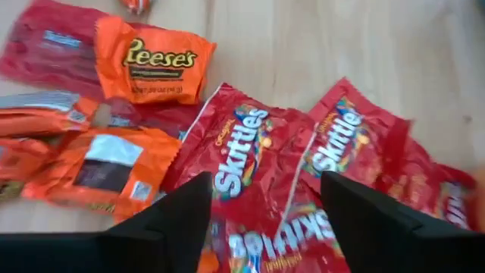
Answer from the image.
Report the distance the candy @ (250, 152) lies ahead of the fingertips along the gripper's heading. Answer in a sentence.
The fingertips would come level with the candy @ (250, 152) after a forward move of 0.030 metres.
